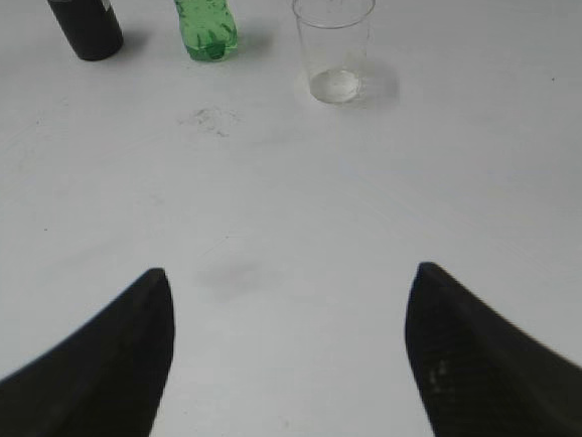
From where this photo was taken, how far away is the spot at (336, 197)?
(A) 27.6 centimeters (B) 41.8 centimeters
B
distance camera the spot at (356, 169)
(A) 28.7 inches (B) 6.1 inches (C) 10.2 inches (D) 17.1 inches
D
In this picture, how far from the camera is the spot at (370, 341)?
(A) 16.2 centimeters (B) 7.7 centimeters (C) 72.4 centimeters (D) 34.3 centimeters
D
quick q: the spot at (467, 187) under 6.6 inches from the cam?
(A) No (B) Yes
A
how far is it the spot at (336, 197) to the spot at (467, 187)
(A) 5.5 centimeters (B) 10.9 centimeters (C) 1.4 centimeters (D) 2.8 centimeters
B
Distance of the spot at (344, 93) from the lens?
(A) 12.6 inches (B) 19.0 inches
B
